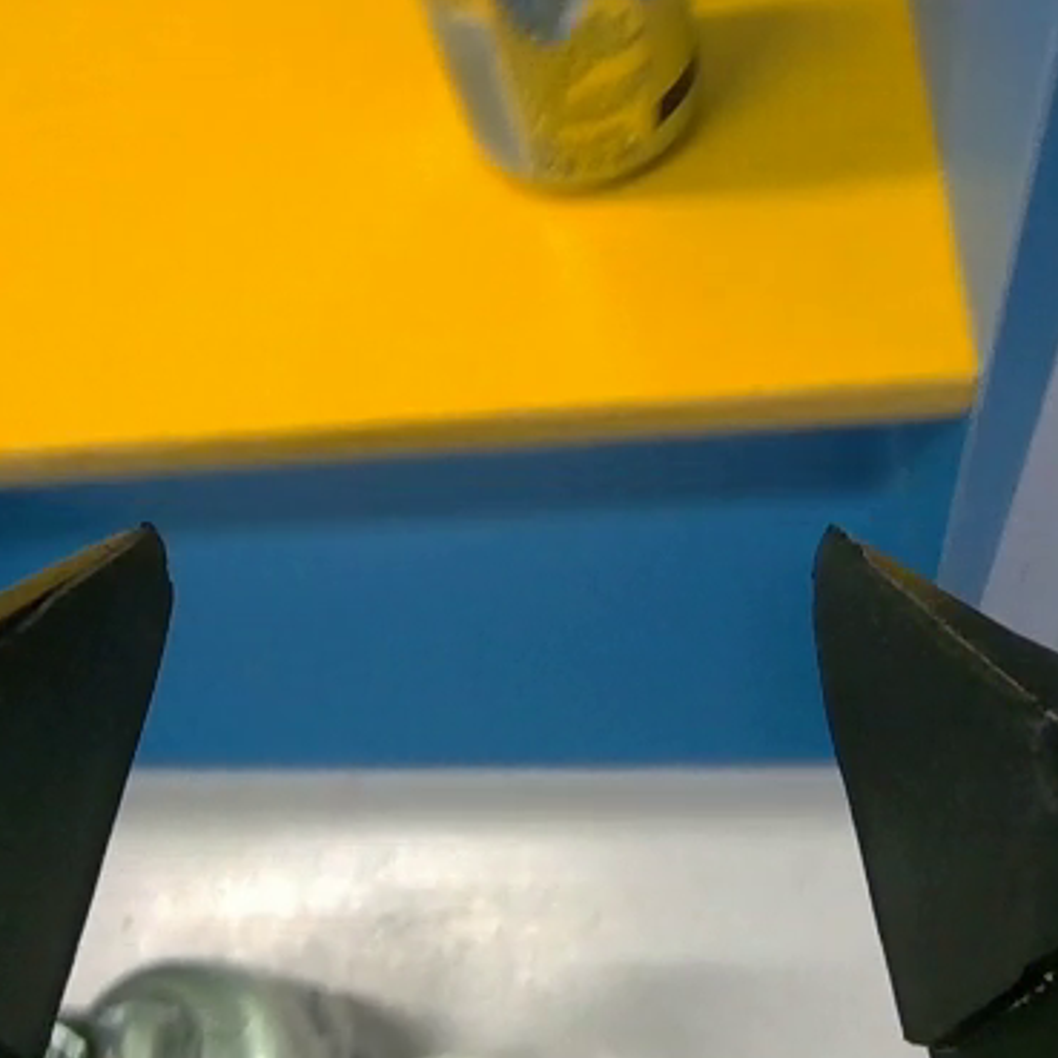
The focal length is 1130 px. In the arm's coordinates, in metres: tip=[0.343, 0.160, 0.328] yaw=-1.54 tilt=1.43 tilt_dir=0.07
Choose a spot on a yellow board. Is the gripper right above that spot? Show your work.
Yellow board: at (110, 184)
Going straight down, the gripper lands at: (734, 919)
Gap right in the picture ≈ -0.112 m
Gap up in the picture ≈ 0.132 m
Picture right, in the arm's axes = (cos(yaw), sin(yaw)) = (cos(-1.54), sin(-1.54)) = (0.031, -1.000)
Picture up, in the arm's axes = (-sin(yaw), cos(yaw)) = (1.000, 0.031)
Move = gap right × picture right + gap up × picture up = -0.112 × (0.031, -1.000) + 0.132 × (1.000, 0.031) = (0.129, 0.116) m
New position = tip + move = (0.343, 0.160) + (0.129, 0.116) = (0.472, 0.276) m
Distance to move = √(0.129² + 0.116²) = 0.173 m
Lined up (within 0.02 m)? 0.173 ≥ 0.02, so no
